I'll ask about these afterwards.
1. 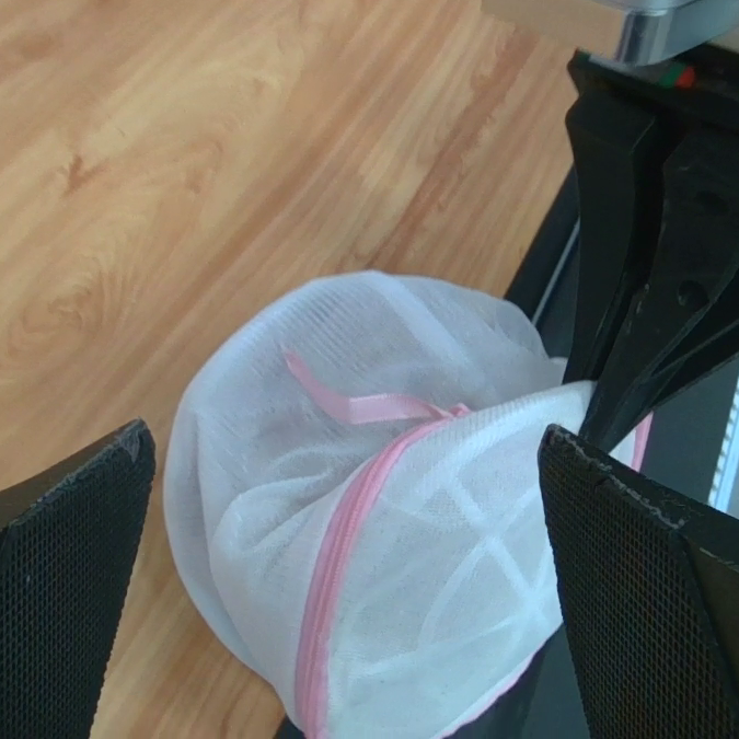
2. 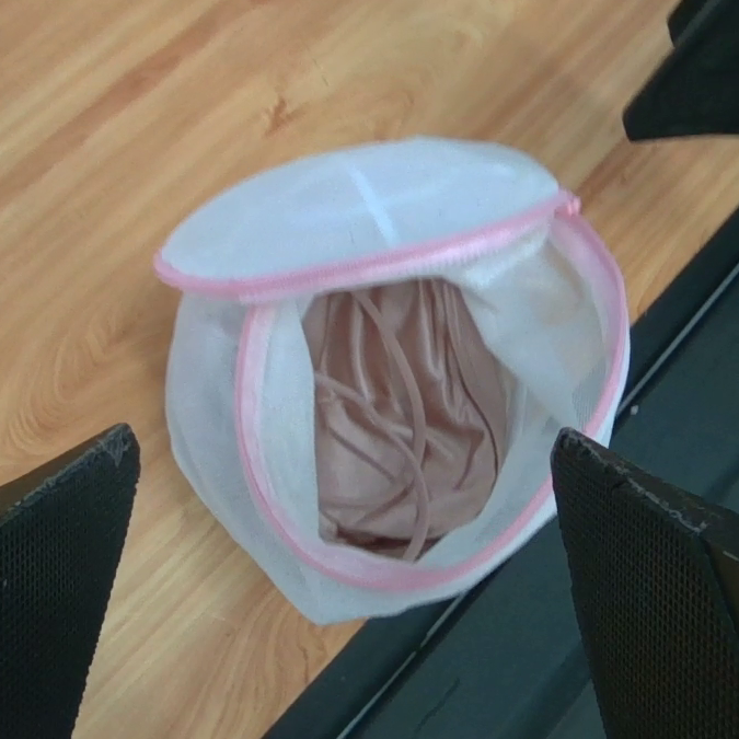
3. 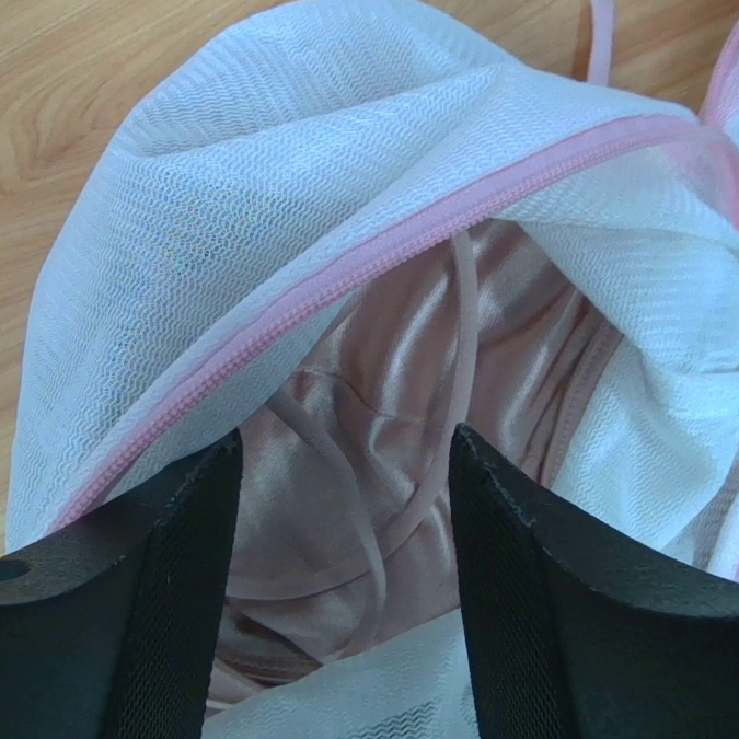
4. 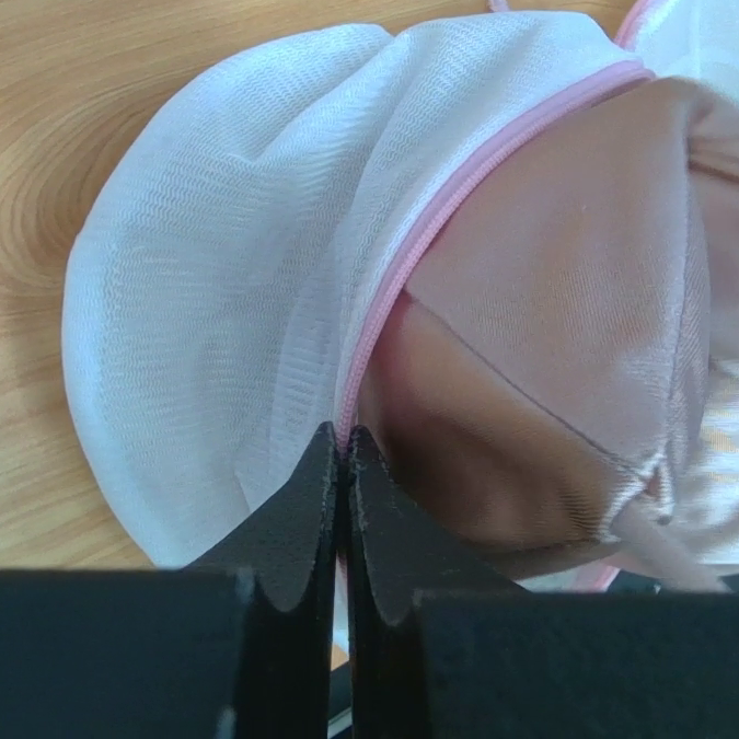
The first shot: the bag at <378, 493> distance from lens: 0.20 m
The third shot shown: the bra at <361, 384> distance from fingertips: 0.03 m
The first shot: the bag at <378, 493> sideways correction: right: 0.01 m
